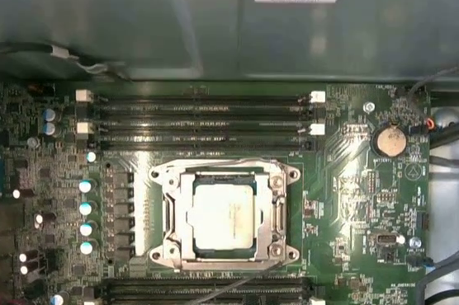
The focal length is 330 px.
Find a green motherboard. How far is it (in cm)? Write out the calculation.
Location: (346, 145)
Edges: (21, 229), (427, 229)
Span in pixels = 427 - 21 = 406 px
Actual span ≈ 28.2 cm
Depth = focal length · actual span / span in pixels = 330 · 28.2 / 406 = 22.9 cm
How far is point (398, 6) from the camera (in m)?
0.124
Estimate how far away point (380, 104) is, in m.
0.226
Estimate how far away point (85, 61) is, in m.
0.192
